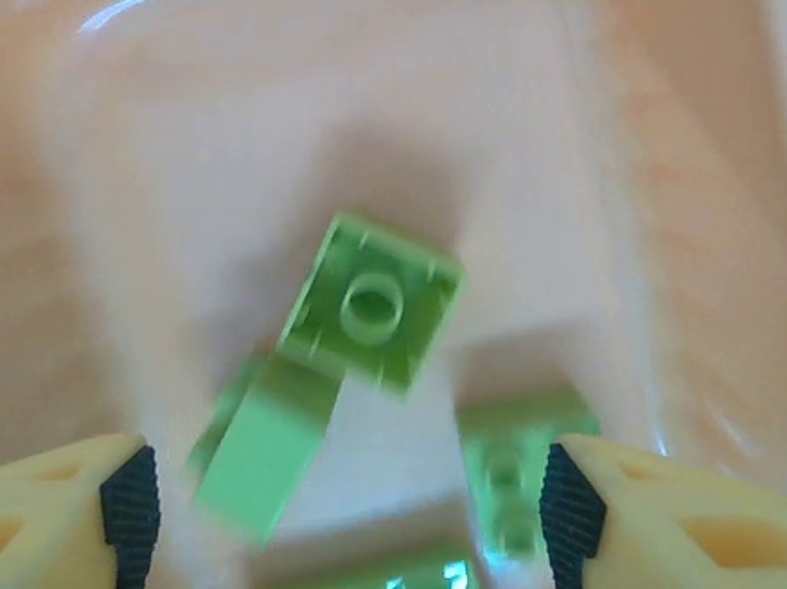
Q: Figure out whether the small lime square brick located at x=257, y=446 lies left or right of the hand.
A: left
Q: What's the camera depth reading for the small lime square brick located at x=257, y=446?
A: 15.0 centimetres
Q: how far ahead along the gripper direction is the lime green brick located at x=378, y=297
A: 6.1 centimetres
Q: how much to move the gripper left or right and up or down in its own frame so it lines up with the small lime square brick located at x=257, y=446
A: left by 2.0 centimetres, then down by 4.0 centimetres
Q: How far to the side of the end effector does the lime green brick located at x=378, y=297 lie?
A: right by 0.6 centimetres
